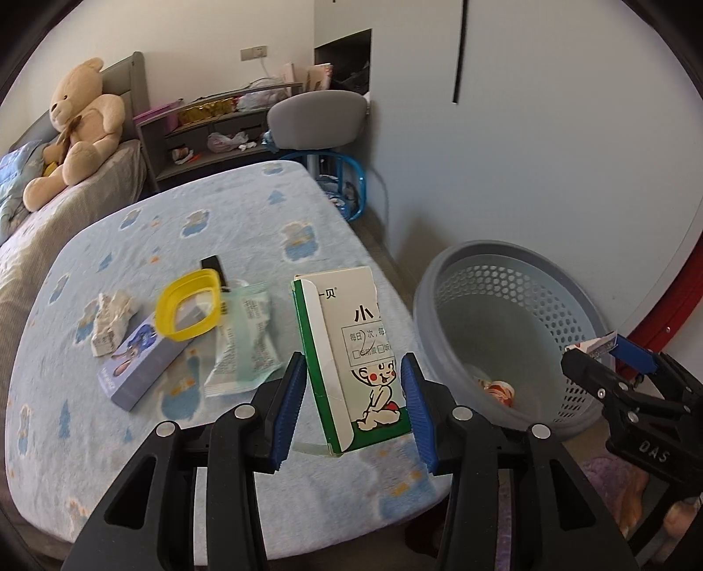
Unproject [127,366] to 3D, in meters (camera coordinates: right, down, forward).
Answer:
(-0.210, 0.062, 0.181)

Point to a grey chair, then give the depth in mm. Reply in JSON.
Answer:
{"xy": [317, 119], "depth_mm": 759}

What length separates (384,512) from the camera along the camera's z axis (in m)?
0.149

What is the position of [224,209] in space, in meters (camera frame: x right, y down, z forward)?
(-0.225, -0.158, 0.416)

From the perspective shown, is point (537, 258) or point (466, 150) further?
point (466, 150)

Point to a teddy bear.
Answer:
[79,128]

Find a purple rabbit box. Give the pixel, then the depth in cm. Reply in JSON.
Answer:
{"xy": [141, 365], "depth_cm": 18.6}

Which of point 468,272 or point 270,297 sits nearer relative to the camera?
point 270,297

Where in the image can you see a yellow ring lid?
(165, 312)

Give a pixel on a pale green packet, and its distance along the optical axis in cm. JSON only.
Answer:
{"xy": [244, 347], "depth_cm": 20.8}

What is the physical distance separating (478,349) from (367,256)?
280mm

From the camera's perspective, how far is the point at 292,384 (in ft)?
0.302

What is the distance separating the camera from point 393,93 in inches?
25.41

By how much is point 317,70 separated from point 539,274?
1.698 m

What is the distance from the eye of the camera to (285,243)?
34.7 centimetres

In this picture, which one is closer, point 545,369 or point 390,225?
point 545,369

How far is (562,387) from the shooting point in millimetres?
276

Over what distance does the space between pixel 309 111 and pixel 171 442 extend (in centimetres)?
93.8

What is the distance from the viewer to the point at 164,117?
0.958 meters

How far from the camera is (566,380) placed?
0.898 feet

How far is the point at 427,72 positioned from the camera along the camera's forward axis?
471 millimetres

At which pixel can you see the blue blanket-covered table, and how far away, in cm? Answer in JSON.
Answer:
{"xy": [246, 220], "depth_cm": 38.9}

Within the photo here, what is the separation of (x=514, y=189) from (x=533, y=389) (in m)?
0.345
